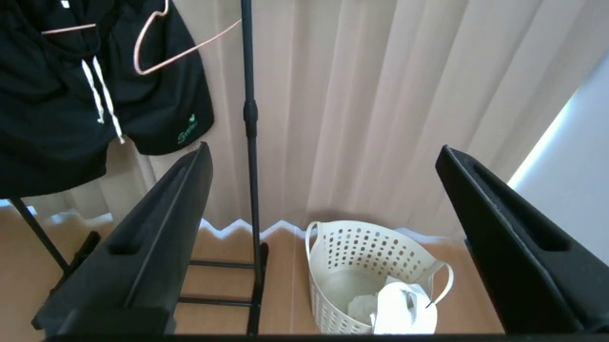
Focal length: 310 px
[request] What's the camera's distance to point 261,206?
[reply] 136.8 centimeters
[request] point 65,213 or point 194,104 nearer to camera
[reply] point 194,104
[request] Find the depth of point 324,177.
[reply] 124.6 centimeters
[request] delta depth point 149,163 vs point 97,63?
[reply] 51.1 centimeters
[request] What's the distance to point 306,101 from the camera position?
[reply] 102.0 centimeters
